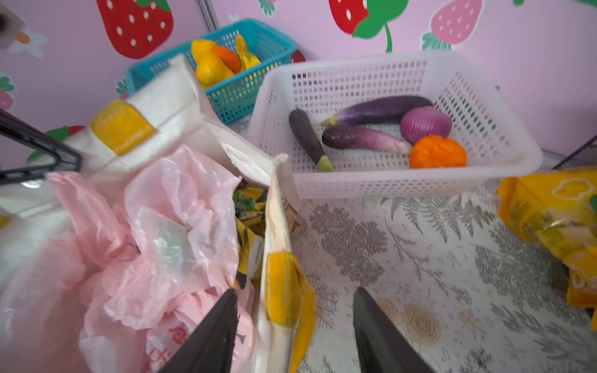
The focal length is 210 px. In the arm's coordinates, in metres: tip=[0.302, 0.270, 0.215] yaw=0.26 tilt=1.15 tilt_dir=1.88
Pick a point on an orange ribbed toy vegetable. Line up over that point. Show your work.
Orange ribbed toy vegetable: at (437, 151)
Where the gripper would land: (300, 315)
Gap right in the image ≈ 0.192 m
Gap up in the image ≈ 0.193 m
Image right, in the arm's axes = (cos(yaw), sin(yaw)) = (cos(0.26), sin(0.26)) = (0.966, 0.257)
Image up, in the arm's axes = (-sin(yaw), cos(yaw)) = (-0.257, 0.966)
Move = gap right × image right + gap up × image up = 0.192 × (0.966, 0.257) + 0.193 × (-0.257, 0.966) = (0.136, 0.236) m
New position = tip + move = (0.302, 0.270) + (0.136, 0.236) = (0.438, 0.506) m
Length of the move = √(0.136² + 0.236²) = 0.272 m
Already lined up (within 0.02 m)? 0.272 ≥ 0.02, so no
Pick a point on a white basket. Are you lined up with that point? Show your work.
White basket: at (420, 187)
Where the gripper would land: (300, 315)
Gap right in the image ≈ 0.158 m
Gap up in the image ≈ 0.150 m
Image right, in the arm's axes = (cos(yaw), sin(yaw)) = (cos(0.26), sin(0.26)) = (0.966, 0.257)
Image up, in the arm's axes = (-sin(yaw), cos(yaw)) = (-0.257, 0.966)
Move = gap right × image right + gap up × image up = 0.158 × (0.966, 0.257) + 0.150 × (-0.257, 0.966) = (0.114, 0.186) m
New position = tip + move = (0.302, 0.270) + (0.114, 0.186) = (0.416, 0.456) m
Length of the move = √(0.114² + 0.186²) = 0.218 m
Lined up (within 0.02 m)? 0.218 ≥ 0.02, so no
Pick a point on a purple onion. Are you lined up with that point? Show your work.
Purple onion: at (424, 124)
Where the gripper would land: (300, 315)
Gap right in the image ≈ 0.196 m
Gap up in the image ≈ 0.250 m
Image right, in the arm's axes = (cos(yaw), sin(yaw)) = (cos(0.26), sin(0.26)) = (0.966, 0.257)
Image up, in the arm's axes = (-sin(yaw), cos(yaw)) = (-0.257, 0.966)
Move = gap right × image right + gap up × image up = 0.196 × (0.966, 0.257) + 0.250 × (-0.257, 0.966) = (0.125, 0.292) m
New position = tip + move = (0.302, 0.270) + (0.125, 0.292) = (0.427, 0.562) m
Length of the move = √(0.125² + 0.292²) = 0.318 m
Lined up (within 0.02 m)? 0.318 ≥ 0.02, so no
